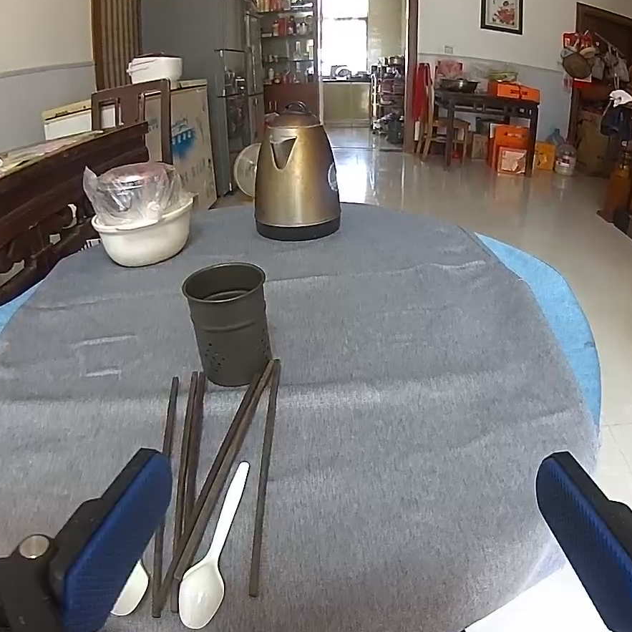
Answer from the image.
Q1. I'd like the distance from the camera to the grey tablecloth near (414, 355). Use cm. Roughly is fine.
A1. Approximately 47 cm.

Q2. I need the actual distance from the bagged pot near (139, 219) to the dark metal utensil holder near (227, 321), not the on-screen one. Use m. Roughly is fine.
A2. I'd say 0.36 m.

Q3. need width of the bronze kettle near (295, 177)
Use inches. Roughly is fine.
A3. It measures about 5 in.

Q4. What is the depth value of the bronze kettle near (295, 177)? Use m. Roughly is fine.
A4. Close to 0.70 m.

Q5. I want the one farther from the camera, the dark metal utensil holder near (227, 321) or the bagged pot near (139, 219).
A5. the bagged pot

